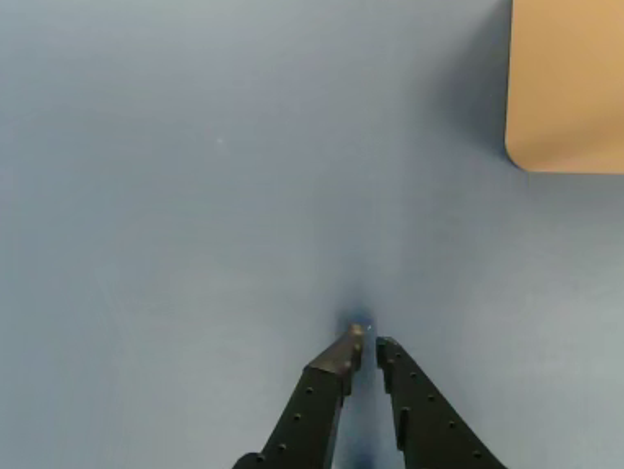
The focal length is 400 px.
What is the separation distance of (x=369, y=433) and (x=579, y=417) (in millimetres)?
86

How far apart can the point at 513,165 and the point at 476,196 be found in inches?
0.77

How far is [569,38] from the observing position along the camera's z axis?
0.372 ft

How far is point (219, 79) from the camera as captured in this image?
0.17 meters

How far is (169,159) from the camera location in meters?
0.17

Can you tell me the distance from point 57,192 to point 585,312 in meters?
0.22

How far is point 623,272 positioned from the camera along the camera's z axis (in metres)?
0.15

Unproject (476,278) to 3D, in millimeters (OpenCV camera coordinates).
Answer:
(67, 18, 157)

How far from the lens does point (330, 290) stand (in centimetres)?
16.3

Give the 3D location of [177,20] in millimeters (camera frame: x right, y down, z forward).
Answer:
(-53, -85, 171)

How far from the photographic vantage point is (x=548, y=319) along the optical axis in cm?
15.4

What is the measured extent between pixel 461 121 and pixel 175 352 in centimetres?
14.9

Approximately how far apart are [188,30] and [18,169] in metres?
0.09

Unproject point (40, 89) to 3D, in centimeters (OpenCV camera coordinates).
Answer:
(-10.9, -5.8, 17.6)

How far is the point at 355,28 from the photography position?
6.43 inches

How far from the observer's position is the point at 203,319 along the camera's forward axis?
0.551ft

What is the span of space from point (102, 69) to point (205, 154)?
53mm

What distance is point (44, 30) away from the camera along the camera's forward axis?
176mm
